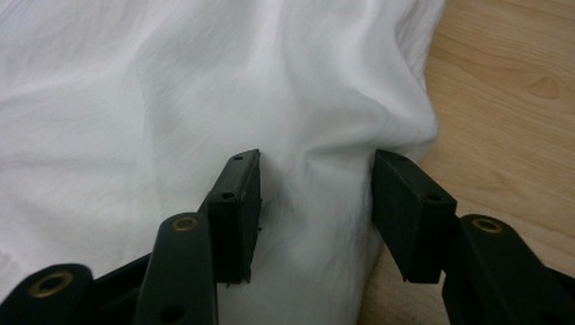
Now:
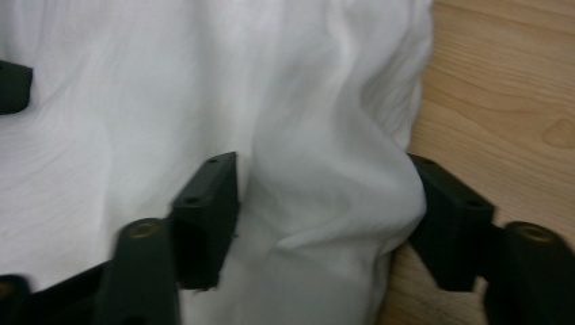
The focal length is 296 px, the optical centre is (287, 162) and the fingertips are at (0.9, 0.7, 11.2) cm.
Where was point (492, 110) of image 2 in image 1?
[487, 67]
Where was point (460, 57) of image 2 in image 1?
[461, 26]
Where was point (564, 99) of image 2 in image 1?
[548, 62]
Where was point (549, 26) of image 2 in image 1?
[538, 8]
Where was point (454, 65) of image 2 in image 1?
[457, 32]
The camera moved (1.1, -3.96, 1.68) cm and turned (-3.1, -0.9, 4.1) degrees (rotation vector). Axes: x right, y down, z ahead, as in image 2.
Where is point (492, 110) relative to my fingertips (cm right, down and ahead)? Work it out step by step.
Same point in image 1: (487, 67)
Lens distortion: small
Without the rotation = (487, 67) rotated by (3.1, 0.9, -4.1) degrees = (490, 33)
Parallax in y = 33 - 110 = -77 px
Pixels from centre = 33 - 162 = -129 px
Depth = (focal length · move down - pixels from centre · move ahead) / parallax = (296 · (-3.96) - (-129) · 1.68) / (-77) = (-1172.16 - (-216.72)) / (-77) = -955.44 / (-77) = 12.4 cm
Right of the camera = (x - centre x) · depth / focal length = (492 - 287) · 12.4 / 296 = 8.6 cm
Down from the camera = (y - centre y) · depth / focal length = (110 - 162) · 12.4 / 296 = -2.2 cm
From the fingertips = (right, down, depth) - fingertips = (8.6, -2.2, 12.4) - (0.9, 0.7, 11.2) = (7.7, -2.9, 1.2) cm
Would closing now pinch that exact spot? no
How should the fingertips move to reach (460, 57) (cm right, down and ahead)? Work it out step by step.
Same point in image 1: (461, 26)
Lens distortion: small
Without the rotation = (461, 26) rotated by (3.1, 0.9, -4.1) degrees = (461, -8)
Parallax in y = -8 - 57 = -65 px
Pixels from centre = -8 - 162 = -170 px
Depth = (focal length · move down - pixels from centre · move ahead) / parallax = (296 · (-3.96) - (-170) · 1.68) / (-65) = (-1172.16 - (-285.6)) / (-65) = -886.56 / (-65) = 13.6 cm
Right of the camera ≈ 8.1 cm
Down from the camera ≈ -4.9 cm
From the fingertips = (right, down, depth) - fingertips = (8.1, -4.9, 13.6) - (0.9, 0.7, 11.2) = (7.2, -5.6, 2.4) cm
Would closing now pinch that exact spot? no
